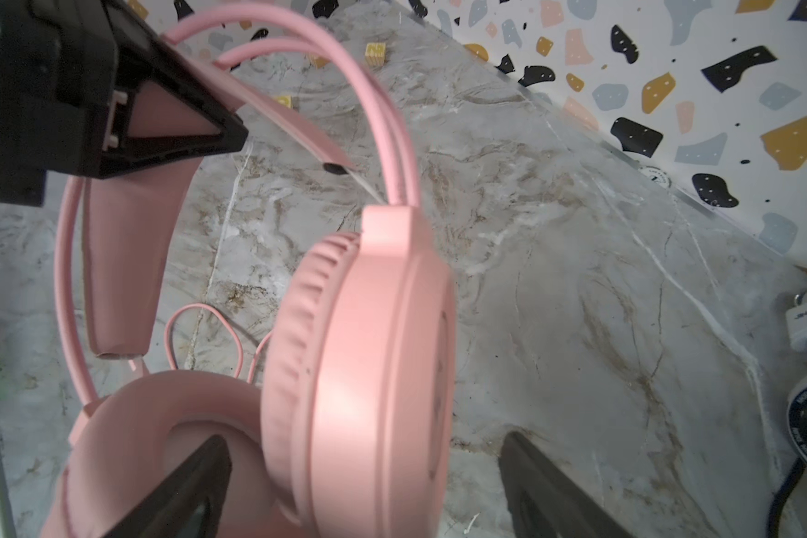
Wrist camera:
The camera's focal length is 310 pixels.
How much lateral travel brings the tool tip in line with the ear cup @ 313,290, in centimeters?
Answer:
1.4 cm left
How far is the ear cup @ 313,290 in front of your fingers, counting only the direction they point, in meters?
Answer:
0.018 m
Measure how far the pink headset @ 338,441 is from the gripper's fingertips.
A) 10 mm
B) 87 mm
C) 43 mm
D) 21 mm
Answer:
D)
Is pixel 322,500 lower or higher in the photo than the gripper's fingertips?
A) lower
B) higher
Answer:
A)
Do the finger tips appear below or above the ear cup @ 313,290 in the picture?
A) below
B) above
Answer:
A)
